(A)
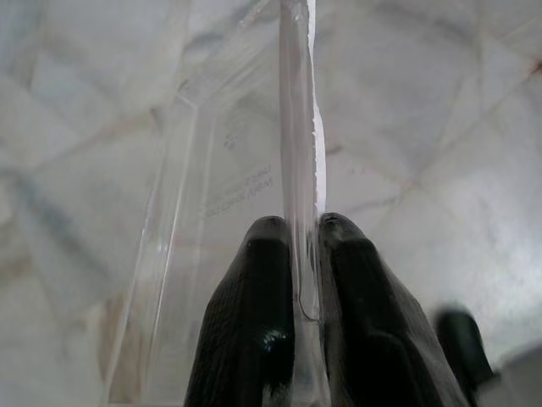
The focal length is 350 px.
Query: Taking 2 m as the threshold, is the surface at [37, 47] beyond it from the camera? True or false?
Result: False.
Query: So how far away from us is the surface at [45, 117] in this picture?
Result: 0.824 m.
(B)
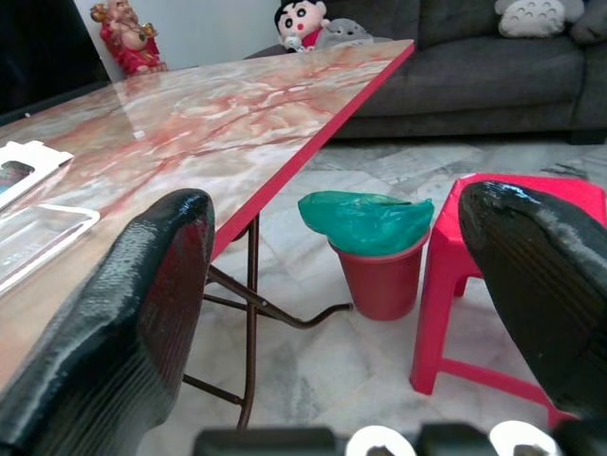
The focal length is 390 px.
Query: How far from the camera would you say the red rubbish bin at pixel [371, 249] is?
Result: 0.867 m.
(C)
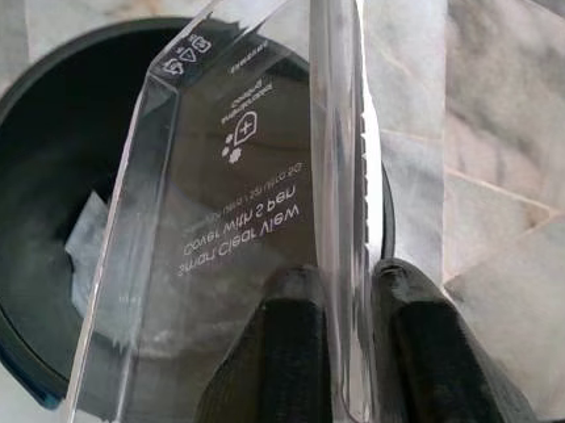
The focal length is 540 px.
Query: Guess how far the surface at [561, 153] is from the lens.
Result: 0.832 m.
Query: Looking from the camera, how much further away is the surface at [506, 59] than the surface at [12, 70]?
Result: 0.212 m.
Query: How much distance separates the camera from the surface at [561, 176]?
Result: 0.822 m.
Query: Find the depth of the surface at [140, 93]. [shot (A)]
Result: 0.812 m.
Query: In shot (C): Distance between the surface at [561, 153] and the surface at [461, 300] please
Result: 0.314 m.
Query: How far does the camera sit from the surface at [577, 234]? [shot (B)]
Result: 0.064 m.
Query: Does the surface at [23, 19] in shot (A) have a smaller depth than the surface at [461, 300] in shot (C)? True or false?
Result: False.
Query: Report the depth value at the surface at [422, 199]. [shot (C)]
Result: 0.736 m.
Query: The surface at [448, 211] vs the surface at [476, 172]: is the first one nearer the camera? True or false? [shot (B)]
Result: True.
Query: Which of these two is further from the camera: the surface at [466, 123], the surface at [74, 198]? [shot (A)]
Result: The surface at [74, 198].
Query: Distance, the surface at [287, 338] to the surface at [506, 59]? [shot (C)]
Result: 0.888 m.
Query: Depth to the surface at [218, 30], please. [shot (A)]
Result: 0.813 m.
